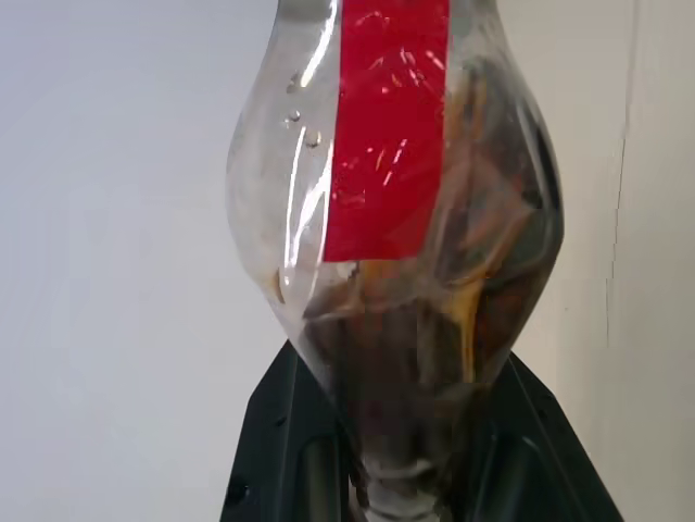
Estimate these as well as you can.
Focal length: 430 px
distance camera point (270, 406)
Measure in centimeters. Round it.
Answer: 7
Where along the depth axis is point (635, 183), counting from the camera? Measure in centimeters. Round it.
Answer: 27
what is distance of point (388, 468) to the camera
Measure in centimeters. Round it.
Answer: 6
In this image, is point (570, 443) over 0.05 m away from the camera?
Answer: yes
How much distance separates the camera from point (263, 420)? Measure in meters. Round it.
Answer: 0.06
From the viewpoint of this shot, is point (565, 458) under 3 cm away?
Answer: no
